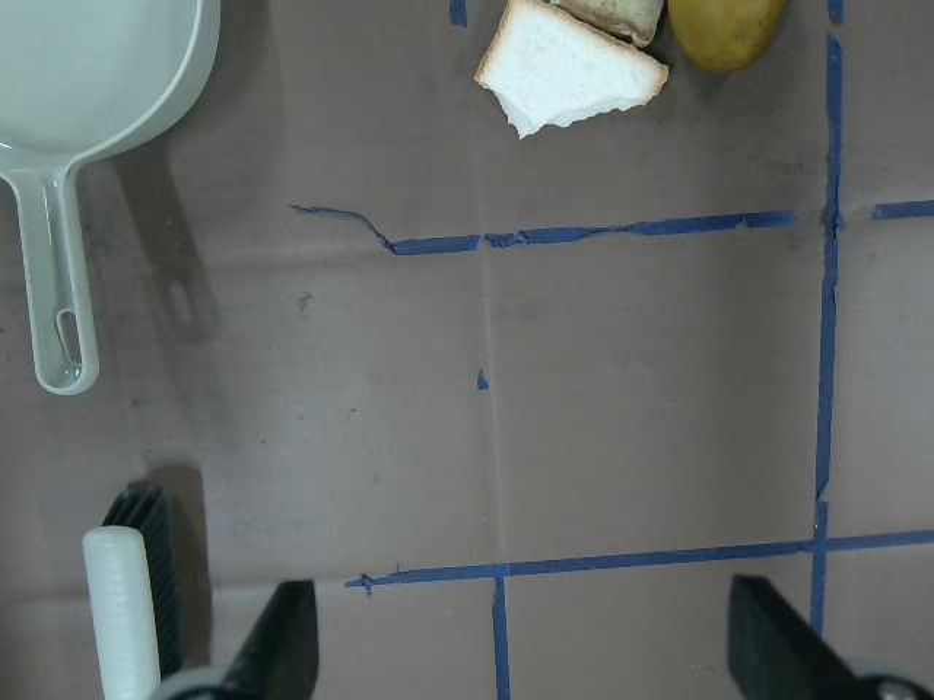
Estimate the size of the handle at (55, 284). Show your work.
Actual size: about 13.0 cm
Edge pixels: (40, 169), (70, 395)
Size in the image = sqrt((70 - 40)^2 + (395 - 169)^2) = 228 px
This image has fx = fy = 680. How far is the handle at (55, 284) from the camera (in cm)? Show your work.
Distance from the camera = focal length * actual size / size in the image = 680 * 13.0 / 228 = 38.8 cm
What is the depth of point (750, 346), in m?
0.47
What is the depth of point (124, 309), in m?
0.46
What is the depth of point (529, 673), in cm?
51.7
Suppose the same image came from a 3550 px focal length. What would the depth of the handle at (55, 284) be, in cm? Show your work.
Distance from the camera = focal length * actual size / size in the image = 3550 * 13.0 / 228 = 202.4 cm
